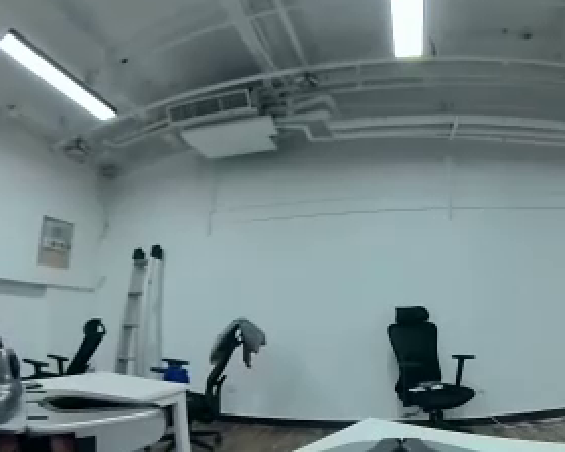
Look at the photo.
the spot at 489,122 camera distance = 2.15 metres
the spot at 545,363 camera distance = 1.82 metres
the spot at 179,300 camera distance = 3.33 metres
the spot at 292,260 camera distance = 2.98 metres
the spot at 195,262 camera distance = 3.38 metres
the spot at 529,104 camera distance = 2.32 metres
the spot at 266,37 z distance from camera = 2.68 metres
